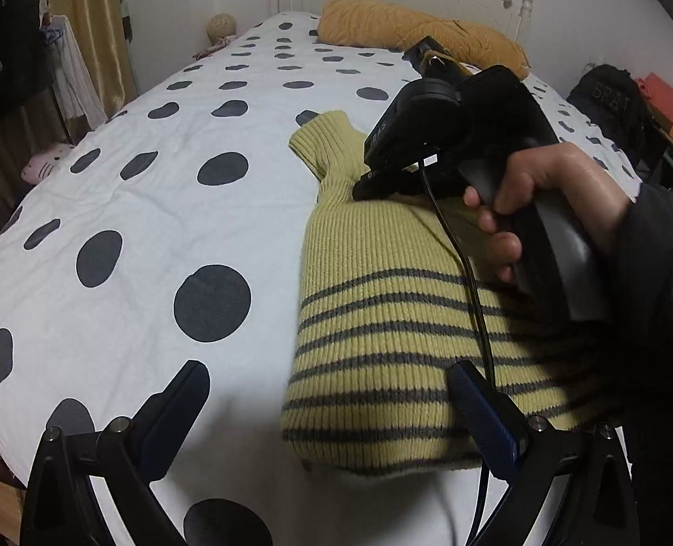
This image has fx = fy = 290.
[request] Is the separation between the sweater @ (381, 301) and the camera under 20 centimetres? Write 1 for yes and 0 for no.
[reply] 1
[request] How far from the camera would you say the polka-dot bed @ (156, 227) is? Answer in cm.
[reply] 24.2
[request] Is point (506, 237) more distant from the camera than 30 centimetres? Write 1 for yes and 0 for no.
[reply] 0
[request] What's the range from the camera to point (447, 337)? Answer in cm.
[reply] 13.1
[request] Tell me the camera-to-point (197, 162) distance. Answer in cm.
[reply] 30.3
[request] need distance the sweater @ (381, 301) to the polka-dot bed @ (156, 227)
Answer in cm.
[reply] 23.0
